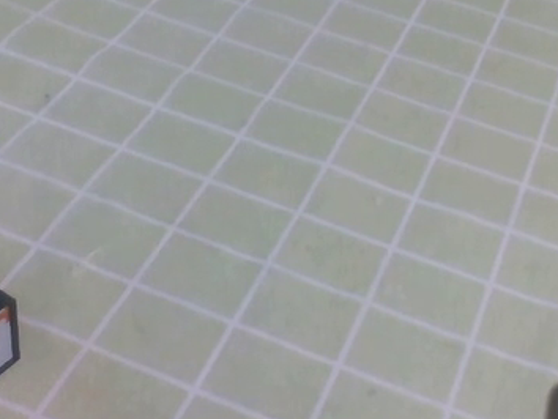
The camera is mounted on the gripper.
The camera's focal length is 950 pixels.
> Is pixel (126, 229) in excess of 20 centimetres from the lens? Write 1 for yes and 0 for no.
1
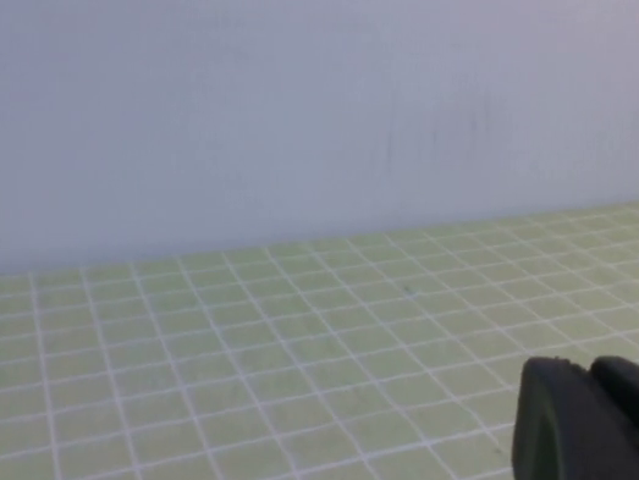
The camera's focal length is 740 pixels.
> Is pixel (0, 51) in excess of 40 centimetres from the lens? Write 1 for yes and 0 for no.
1
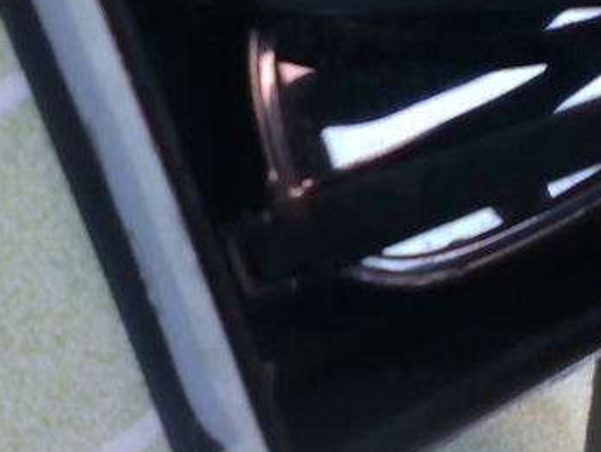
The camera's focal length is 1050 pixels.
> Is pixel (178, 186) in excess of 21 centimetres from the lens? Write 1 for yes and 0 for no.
0
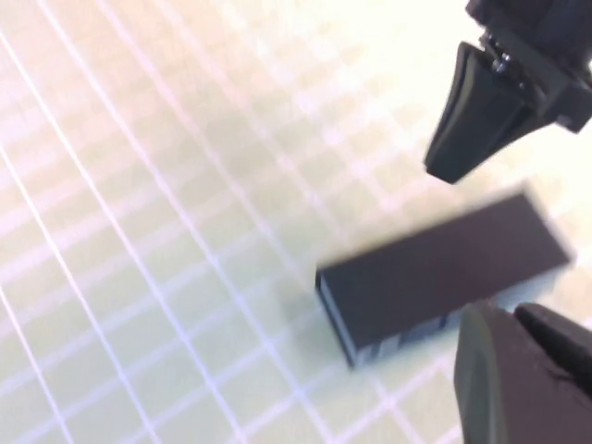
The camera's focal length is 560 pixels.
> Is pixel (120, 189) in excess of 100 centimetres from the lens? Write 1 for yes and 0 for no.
0
